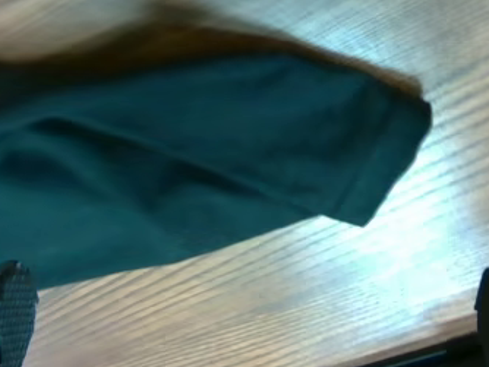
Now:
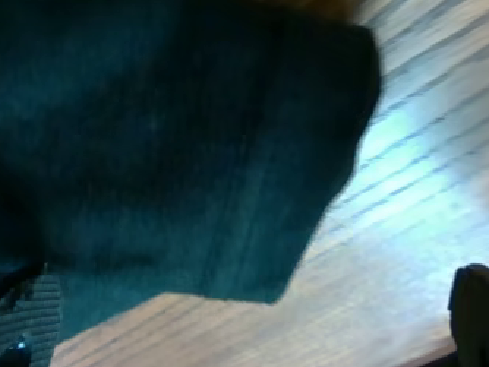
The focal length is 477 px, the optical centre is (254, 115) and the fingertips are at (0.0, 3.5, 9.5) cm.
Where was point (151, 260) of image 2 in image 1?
[316, 190]
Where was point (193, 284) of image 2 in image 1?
[332, 207]
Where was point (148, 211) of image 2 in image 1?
[325, 160]
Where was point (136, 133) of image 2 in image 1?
[331, 126]
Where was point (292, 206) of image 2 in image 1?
[384, 172]
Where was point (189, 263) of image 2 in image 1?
[333, 194]
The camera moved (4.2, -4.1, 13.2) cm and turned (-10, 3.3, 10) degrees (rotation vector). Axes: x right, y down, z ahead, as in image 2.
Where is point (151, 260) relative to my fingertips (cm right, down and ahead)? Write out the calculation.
In image 1: (316, 190)
Lens distortion: small
Without the rotation = (316, 190) rotated by (10, -3.3, -10) degrees = (292, 97)
Disparity in y = 97 - 260 = -163 px
Pixels from centre = 97 - 115 = -18 px
Depth = (focal length · move down - pixels from centre · move ahead) / disparity = (477 · (-4.1) - (-18) · 13.2) / (-163) = (-1955.7 - (-237.6)) / (-163) = -1718.1 / (-163) = 10.5 cm
Right of the camera = (x - centre x) · depth / focal length = (151 - 254) · 10.5 / 477 = -2.3 cm
Down from the camera = (y - centre y) · depth / focal length = (260 - 115) · 10.5 / 477 = 3.2 cm
From the fingertips = (right, down, depth) - fingertips = (-2.3, 3.2, 10.5) - (0.0, 3.5, 9.5) = (-2.3, -0.3, 1.0) cm
Between the fingers? maybe
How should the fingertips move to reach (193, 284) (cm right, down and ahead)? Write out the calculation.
In image 1: (332, 207)
Lens distortion: small
Without the rotation = (332, 207) rotated by (10, -3.3, -10) degrees = (310, 110)
Disparity in y = 110 - 284 = -174 px
Pixels from centre = 110 - 115 = -5 px
Depth = (focal length · move down - pixels from centre · move ahead) / disparity = (477 · (-4.1) - (-5) · 13.2) / (-174) = (-1955.7 - (-66)) / (-174) = -1889.7 / (-174) = 10.9 cm
Right of the camera = (x - centre x) · depth / focal length = (193 - 254) · 10.9 / 477 = -1.4 cm
Down from the camera = (y - centre y) · depth / focal length = (284 - 115) · 10.9 / 477 = 3.9 cm
From the fingertips = (right, down, depth) - fingertips = (-1.4, 3.9, 10.9) - (0.0, 3.5, 9.5) = (-1.4, 0.4, 1.4) cm
Between the fingers? maybe
